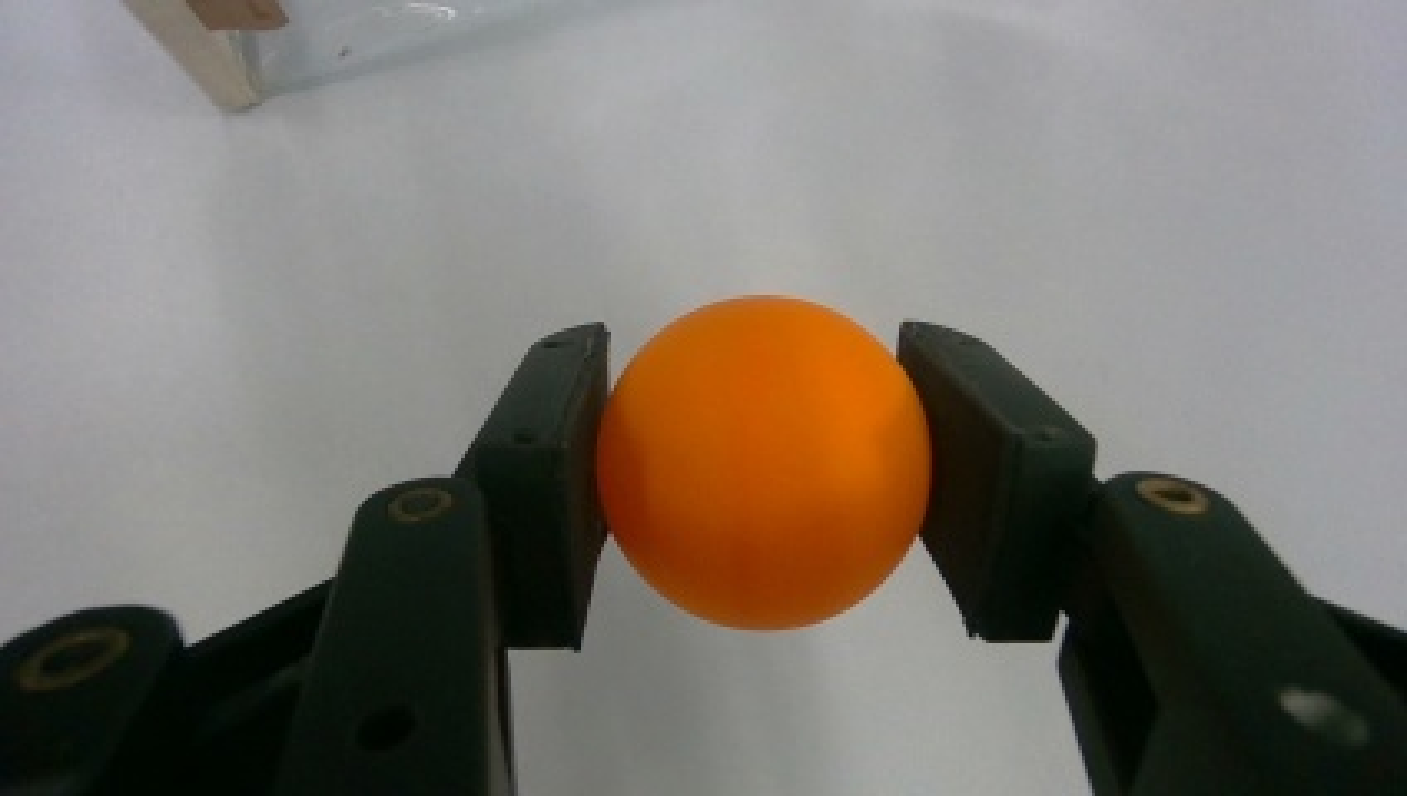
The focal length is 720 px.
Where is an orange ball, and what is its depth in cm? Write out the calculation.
Location: (764, 456)
Endpoints: (764, 296), (764, 628)
Apparent span = 628 - 296 = 332 px
Physical span ≈ 4.2 cm
Depth = focal length · physical span / apparent span = 720 · 4.2 / 332 = 9.1 cm
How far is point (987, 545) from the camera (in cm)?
8.0
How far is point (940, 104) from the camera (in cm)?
19.3
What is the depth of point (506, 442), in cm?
7.6
